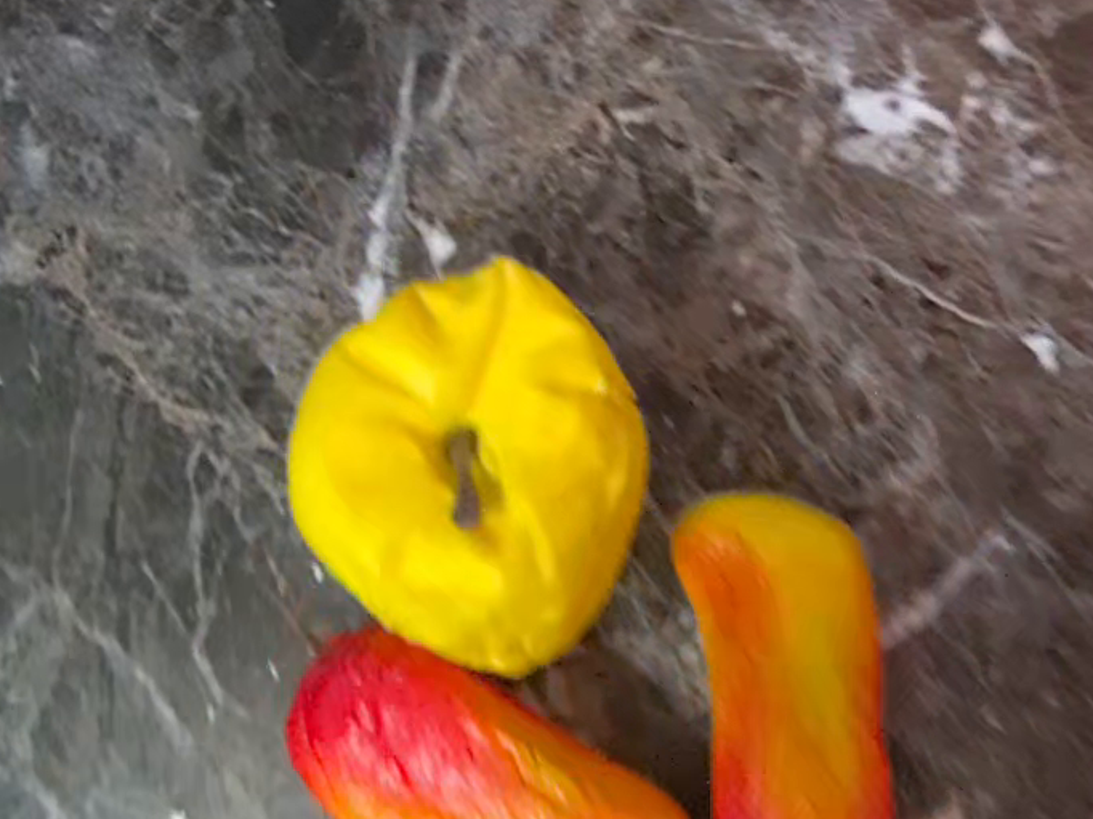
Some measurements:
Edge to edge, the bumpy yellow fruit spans 0.06 metres.
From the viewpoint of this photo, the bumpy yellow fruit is 0.18 metres away.
